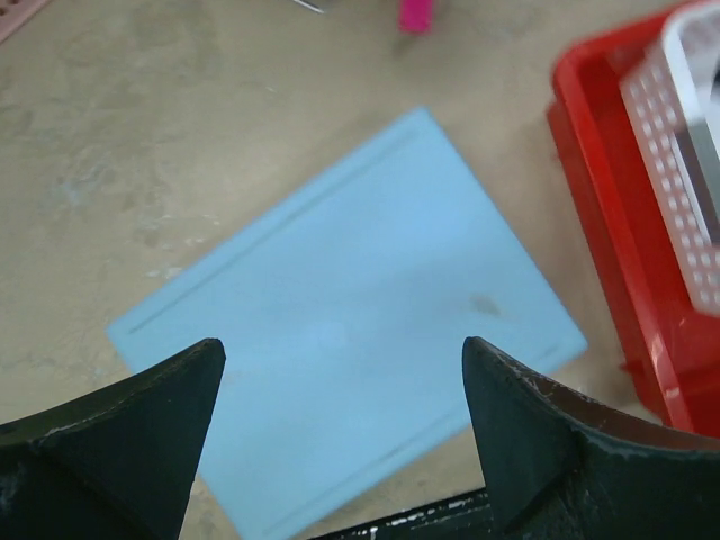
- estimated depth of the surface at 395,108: 36 centimetres
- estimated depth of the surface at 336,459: 29 centimetres
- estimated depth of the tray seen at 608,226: 28 centimetres
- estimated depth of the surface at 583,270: 36 centimetres
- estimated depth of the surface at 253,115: 37 centimetres
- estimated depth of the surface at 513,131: 36 centimetres
